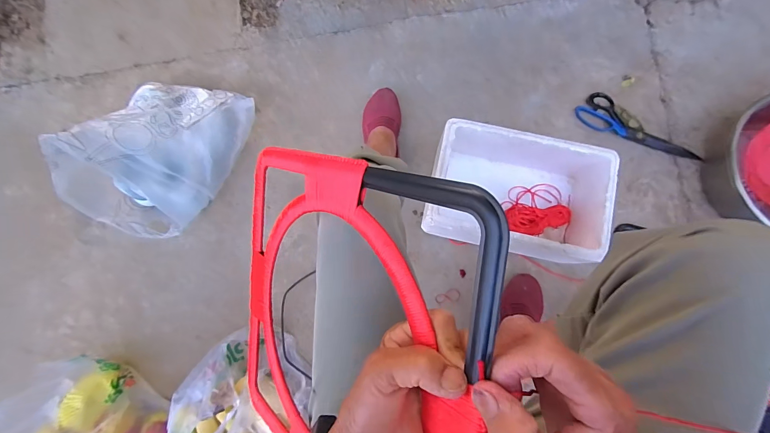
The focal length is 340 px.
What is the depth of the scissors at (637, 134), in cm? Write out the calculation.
Edge pixels: (595, 92), (698, 160)
Actual size across the view ≈ 29.2 cm
Size in the image = sqrt((698 - 595)^2 + (160 - 92)^2) = 123 px
Distance = focal length * actual size / size in the image = 340 * 29.2 / 123 = 80.7 cm
